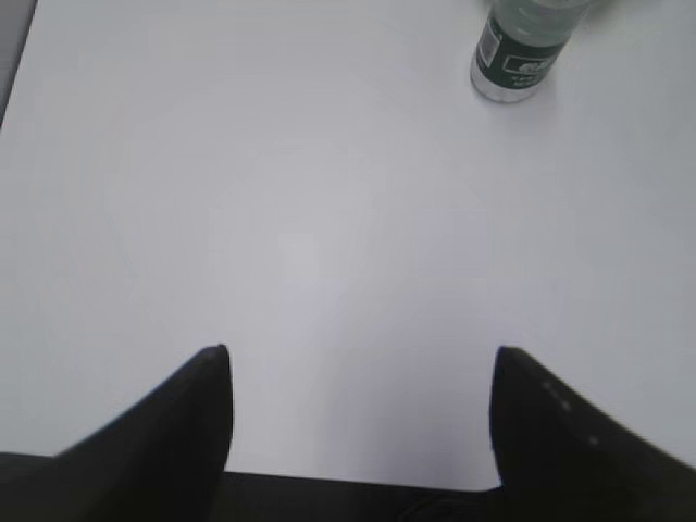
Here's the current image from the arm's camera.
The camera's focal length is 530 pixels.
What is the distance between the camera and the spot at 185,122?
0.433 m
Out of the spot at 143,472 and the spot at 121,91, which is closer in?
The spot at 143,472
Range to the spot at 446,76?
0.447 m
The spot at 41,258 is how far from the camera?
0.399 m
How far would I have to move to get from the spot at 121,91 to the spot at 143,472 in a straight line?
0.427 m
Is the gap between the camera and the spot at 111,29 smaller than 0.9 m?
Yes
